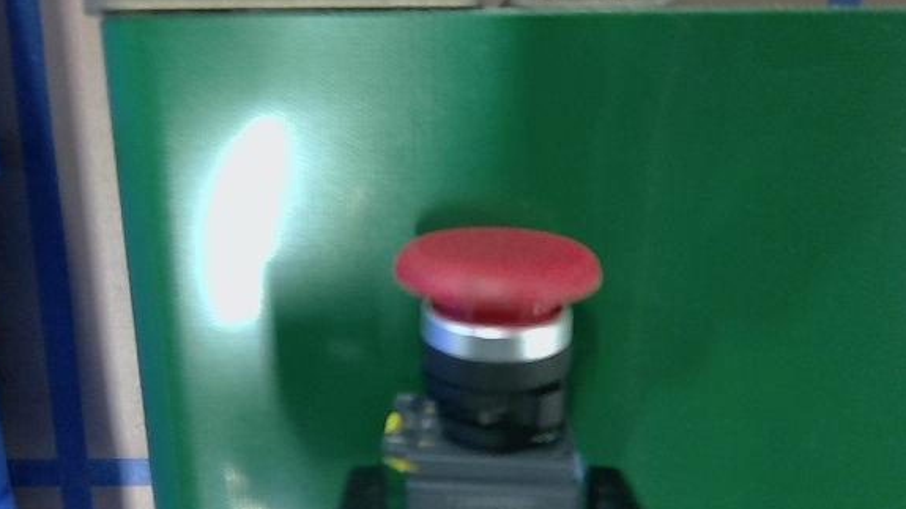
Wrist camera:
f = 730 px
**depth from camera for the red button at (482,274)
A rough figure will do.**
14 cm

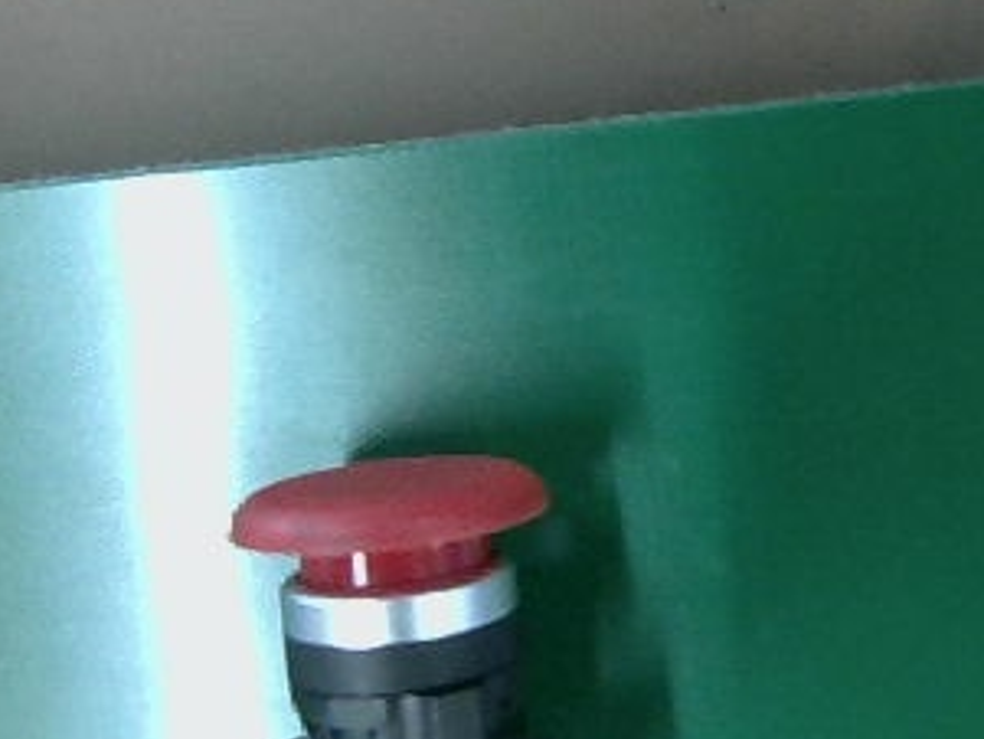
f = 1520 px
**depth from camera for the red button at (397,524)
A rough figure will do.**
19 cm

